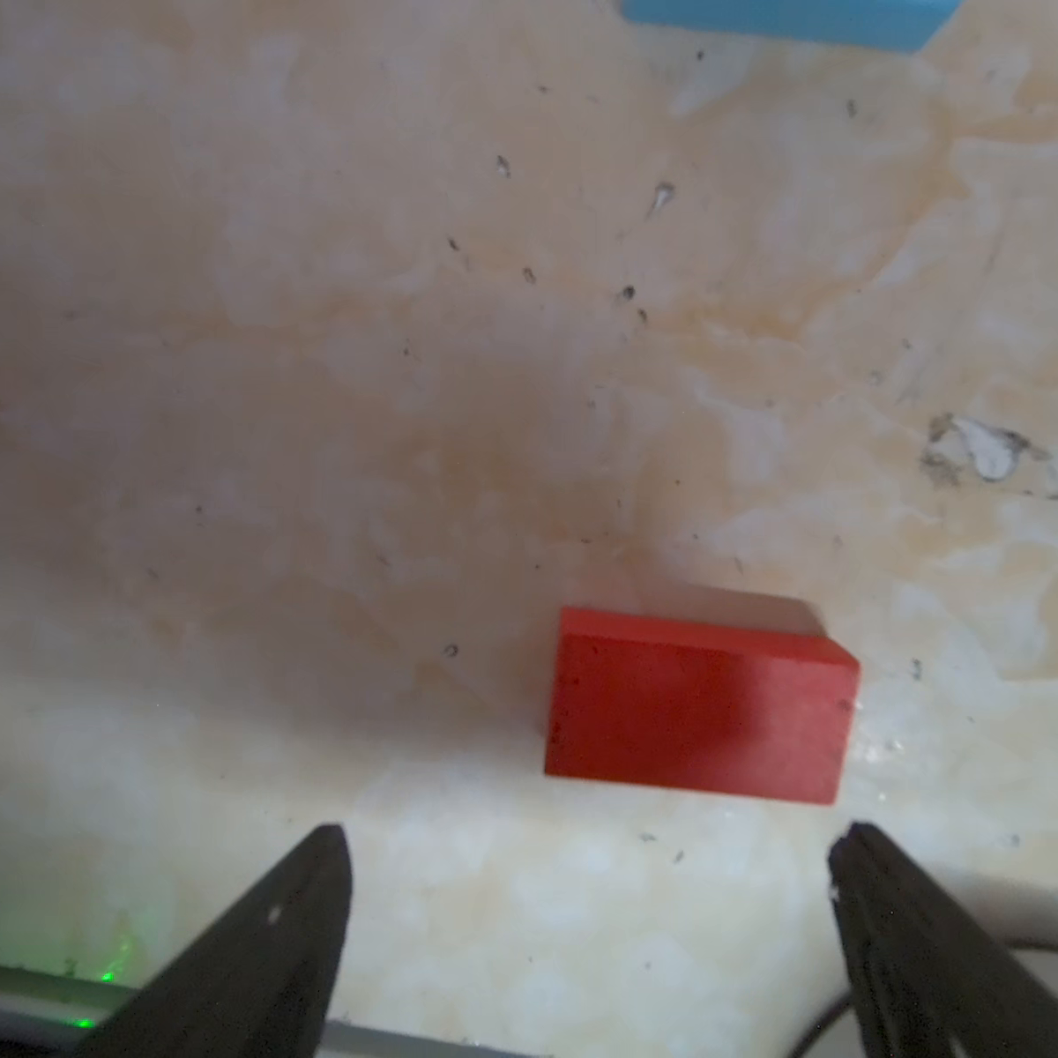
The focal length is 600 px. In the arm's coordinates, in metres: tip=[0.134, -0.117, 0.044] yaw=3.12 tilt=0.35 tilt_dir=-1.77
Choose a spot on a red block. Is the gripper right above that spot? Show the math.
Red block: pixel (689, 707)
Where the gripper would land: (583, 778)
Gap right in the picture ≈ 0.022 m
Gap up in the picture ≈ 0.013 m
Picture right, in the arm's axes = (cos(yaw), sin(yaw)) = (cos(3.12), sin(3.12)) = (-1.000, 0.022)
Picture up, in the arm's axes = (-sin(yaw), cos(yaw)) = (-0.022, -1.000)
Move = gap right × picture right + gap up × picture up = 0.022 × (-1.000, 0.022) + 0.013 × (-0.022, -1.000) = (-0.022, -0.013) m
Target = tip + move = (0.134, -0.117) + (-0.022, -0.013) = (0.112, -0.130) m
Distance to move = √((-0.022)² + (-0.013)²) = 0.026 m
Lined up (within 0.02 m)? 0.026 ≥ 0.02, so no
